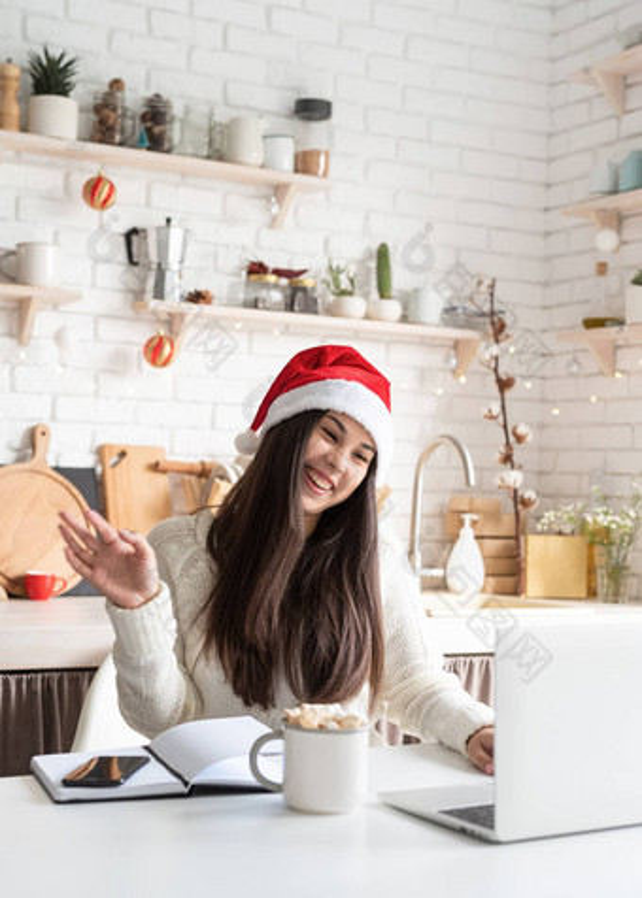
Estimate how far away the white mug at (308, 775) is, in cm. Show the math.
Endpoints: (249, 766), (368, 766)
Physical size ~ 12.9 cm
Size in the image = 368 - 249 = 119 px
Focal length ~ 1240 px
Distance from the camera = focal length * physical size / size in the image = 1240 * 12.9 / 119 = 134.4 cm
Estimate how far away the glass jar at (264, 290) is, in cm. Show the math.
Endpoints: (243, 292), (285, 292)
Physical size ~ 12.9 cm
Size in the image = 285 - 243 = 42 px
Distance from the camera = focal length * physical size / size in the image = 1240 * 12.9 / 42 = 380.9 cm
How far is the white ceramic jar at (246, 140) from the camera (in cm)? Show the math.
Endpoints: (243, 115), (243, 165)
Physical size ~ 15.0 cm
Size in the image = 165 - 115 = 50 px
Distance from the camera = focal length * physical size / size in the image = 1240 * 15.0 / 50 = 372.0 cm
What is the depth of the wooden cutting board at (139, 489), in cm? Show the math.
Endpoints: (141, 445), (141, 534)
Physical size ~ 26.0 cm
Size in the image = 534 - 445 = 89 px
Distance from the camera = focal length * physical size / size in the image = 1240 * 26.0 / 89 = 362.2 cm
